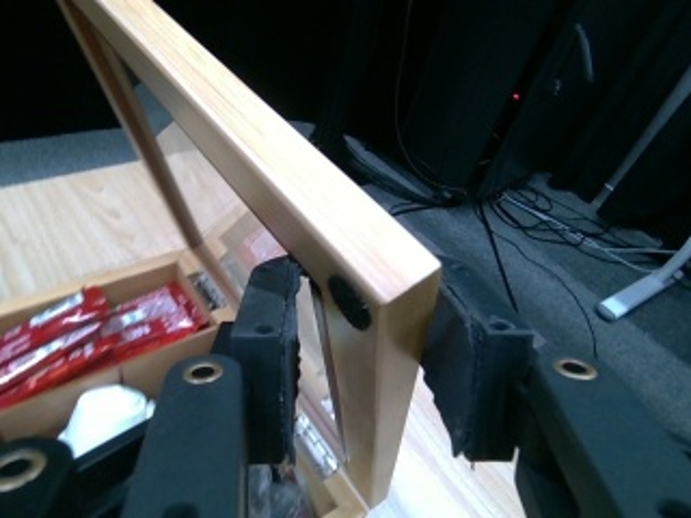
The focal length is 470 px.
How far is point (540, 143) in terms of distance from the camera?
1798 millimetres

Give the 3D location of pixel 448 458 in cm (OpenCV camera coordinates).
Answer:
(7.9, 15.6, 36.9)

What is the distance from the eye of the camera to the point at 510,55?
1378mm

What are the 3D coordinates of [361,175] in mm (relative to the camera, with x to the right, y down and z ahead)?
(59, -318, 1806)

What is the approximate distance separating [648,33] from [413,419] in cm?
186.3

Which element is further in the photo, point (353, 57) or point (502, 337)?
point (353, 57)

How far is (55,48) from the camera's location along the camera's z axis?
131.7cm

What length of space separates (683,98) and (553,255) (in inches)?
27.60

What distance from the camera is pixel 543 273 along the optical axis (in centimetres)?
165.3

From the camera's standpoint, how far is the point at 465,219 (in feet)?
5.83

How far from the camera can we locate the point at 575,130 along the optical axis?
1975 millimetres

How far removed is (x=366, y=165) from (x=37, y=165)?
1109 mm

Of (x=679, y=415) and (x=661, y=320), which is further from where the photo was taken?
(x=661, y=320)

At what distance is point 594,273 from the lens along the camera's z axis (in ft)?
5.66

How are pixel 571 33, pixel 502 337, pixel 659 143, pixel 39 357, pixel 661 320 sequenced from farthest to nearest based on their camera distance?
pixel 659 143 → pixel 661 320 → pixel 571 33 → pixel 39 357 → pixel 502 337

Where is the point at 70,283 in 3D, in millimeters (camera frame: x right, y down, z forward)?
(-188, 17, 309)

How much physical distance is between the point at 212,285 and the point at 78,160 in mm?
1422

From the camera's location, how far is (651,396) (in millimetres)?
1367

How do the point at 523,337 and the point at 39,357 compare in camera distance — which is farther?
the point at 39,357

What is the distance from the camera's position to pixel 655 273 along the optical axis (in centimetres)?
174.9

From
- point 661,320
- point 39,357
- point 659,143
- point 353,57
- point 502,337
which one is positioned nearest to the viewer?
point 502,337

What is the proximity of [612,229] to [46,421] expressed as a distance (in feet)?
6.93

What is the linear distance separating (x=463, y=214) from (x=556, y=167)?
2.071 ft
